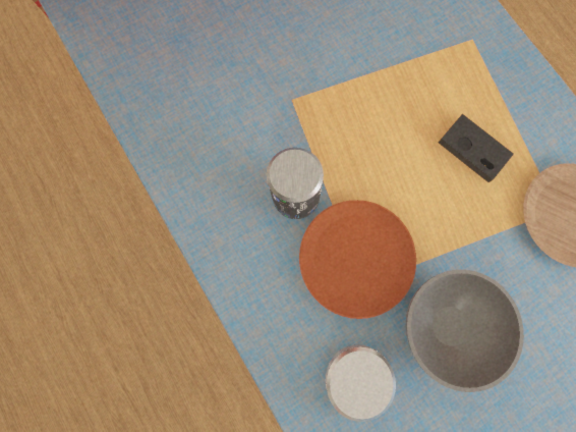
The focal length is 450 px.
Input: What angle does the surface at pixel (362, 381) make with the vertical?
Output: 90°
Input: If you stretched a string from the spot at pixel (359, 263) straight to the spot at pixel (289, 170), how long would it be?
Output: 17.8 cm
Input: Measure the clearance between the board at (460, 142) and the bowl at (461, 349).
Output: 14.0 cm
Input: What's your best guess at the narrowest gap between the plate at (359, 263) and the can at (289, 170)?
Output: 0.8 cm
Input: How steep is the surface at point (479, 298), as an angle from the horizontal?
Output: 44°
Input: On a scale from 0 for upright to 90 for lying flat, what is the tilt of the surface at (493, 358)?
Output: 36°
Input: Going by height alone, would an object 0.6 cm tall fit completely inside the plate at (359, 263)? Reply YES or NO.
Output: YES
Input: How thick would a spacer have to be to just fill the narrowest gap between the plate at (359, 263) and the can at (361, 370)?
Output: 3.3 cm
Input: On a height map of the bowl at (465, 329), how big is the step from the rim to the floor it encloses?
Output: 5.6 cm
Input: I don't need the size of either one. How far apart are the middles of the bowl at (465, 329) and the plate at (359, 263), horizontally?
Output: 15.1 cm
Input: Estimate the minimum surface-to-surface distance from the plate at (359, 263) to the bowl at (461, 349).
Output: 1.5 cm
